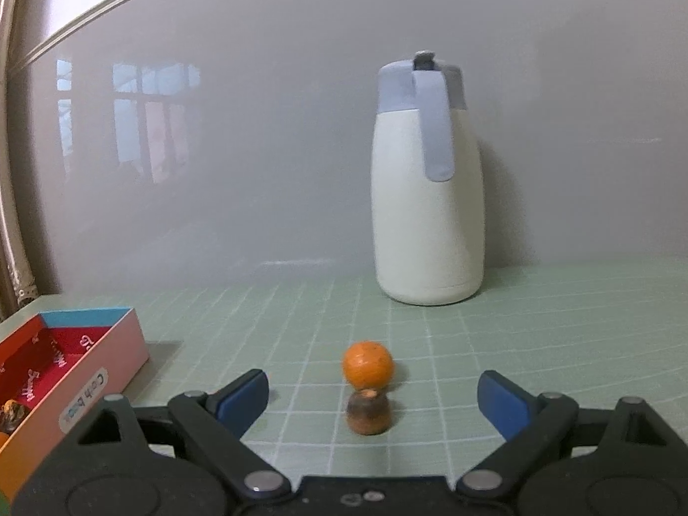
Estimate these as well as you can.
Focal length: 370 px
Query: Compare the depth of the round dark brown fruit at <368, 405> and the orange fruit at <368, 365>. Which is farther?
A: the orange fruit
B: the round dark brown fruit
Result: A: the orange fruit
Query: I'm curious how wide the round dark brown fruit at <368, 405> is.
A: 2.8 cm
B: 5.3 cm
Result: A: 2.8 cm
Query: Guess how far the grey-blue lid is from the lens.
A: 32.4 cm
B: 17.5 cm
Result: A: 32.4 cm
